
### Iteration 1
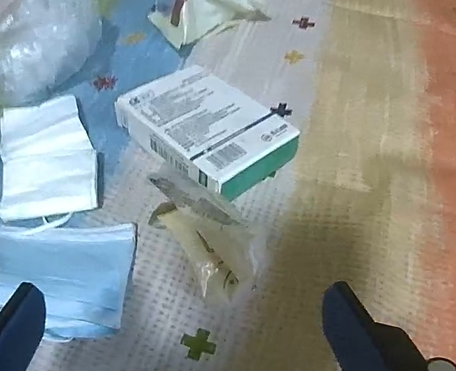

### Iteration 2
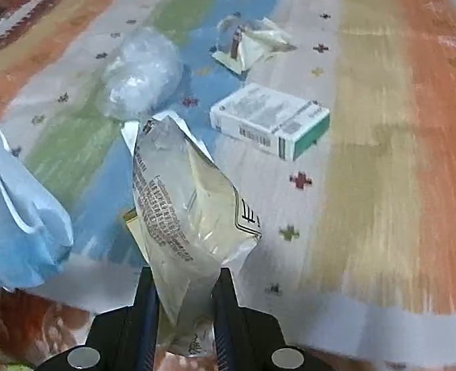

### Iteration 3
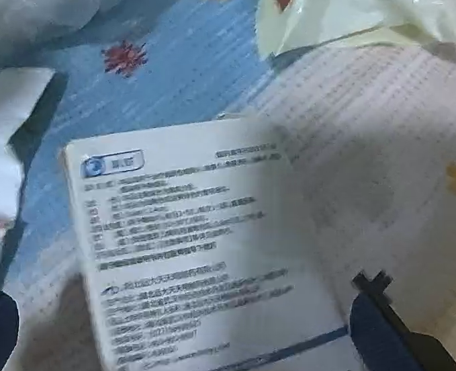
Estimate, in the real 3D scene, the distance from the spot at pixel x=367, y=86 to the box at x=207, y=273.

10.7 centimetres

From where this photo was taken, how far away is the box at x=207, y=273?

11.5 centimetres

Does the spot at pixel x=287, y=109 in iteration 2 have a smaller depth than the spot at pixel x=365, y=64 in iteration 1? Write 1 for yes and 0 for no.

0

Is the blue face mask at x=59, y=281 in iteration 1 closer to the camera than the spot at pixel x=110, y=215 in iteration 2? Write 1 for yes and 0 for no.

1

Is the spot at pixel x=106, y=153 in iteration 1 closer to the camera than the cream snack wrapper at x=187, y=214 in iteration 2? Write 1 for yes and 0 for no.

0

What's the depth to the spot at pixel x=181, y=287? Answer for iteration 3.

11.2 centimetres

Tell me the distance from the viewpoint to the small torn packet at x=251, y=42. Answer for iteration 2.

47.9 centimetres

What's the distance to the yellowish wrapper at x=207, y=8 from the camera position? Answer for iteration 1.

32.6 centimetres

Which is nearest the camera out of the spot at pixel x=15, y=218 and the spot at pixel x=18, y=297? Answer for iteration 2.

The spot at pixel x=15, y=218

